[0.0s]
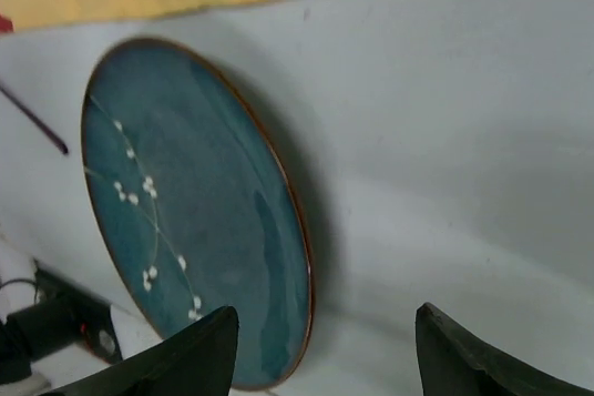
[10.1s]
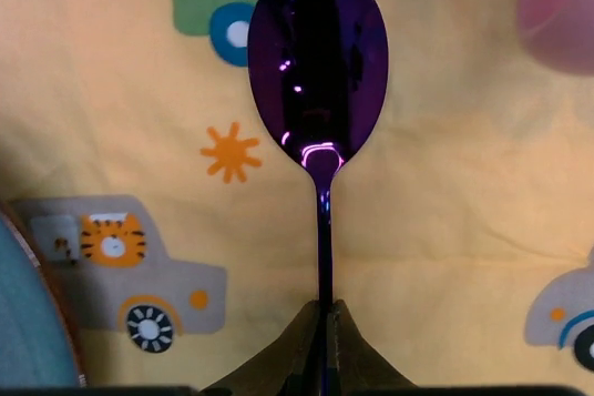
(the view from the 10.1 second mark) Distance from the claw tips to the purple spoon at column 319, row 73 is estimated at 75mm.
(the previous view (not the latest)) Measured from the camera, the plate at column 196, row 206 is 268mm away.
